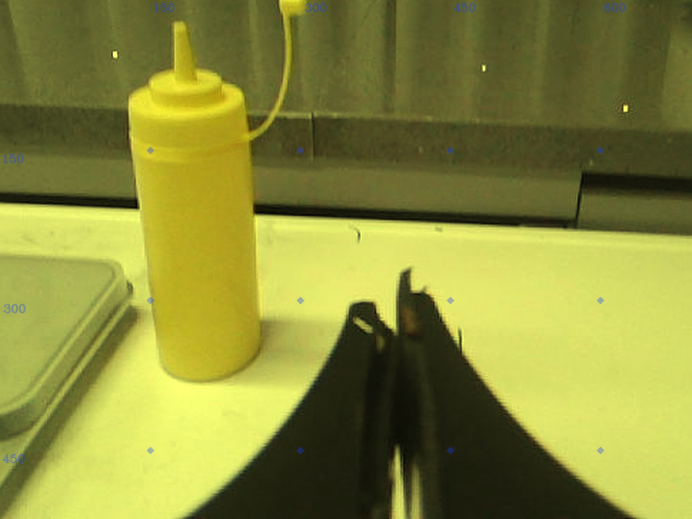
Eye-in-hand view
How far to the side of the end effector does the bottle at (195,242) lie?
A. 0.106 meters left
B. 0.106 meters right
A
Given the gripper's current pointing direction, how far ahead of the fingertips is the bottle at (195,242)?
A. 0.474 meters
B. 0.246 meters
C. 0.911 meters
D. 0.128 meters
B
